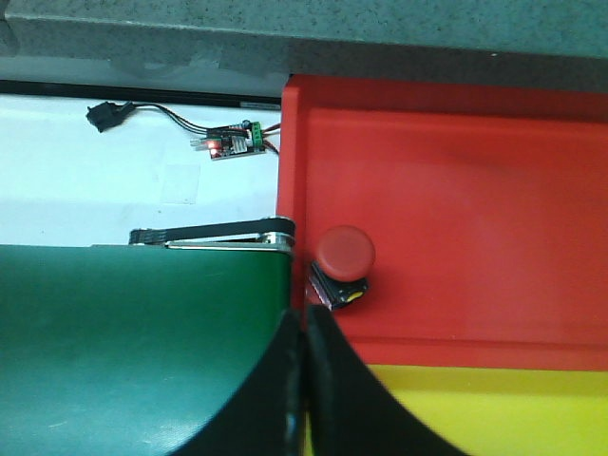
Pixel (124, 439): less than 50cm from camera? yep
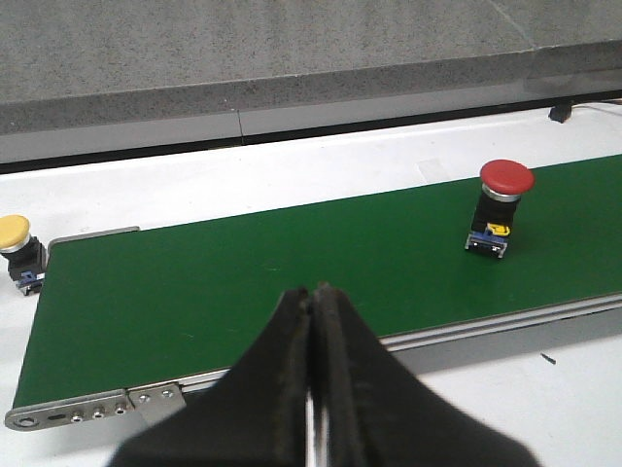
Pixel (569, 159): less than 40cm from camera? nope
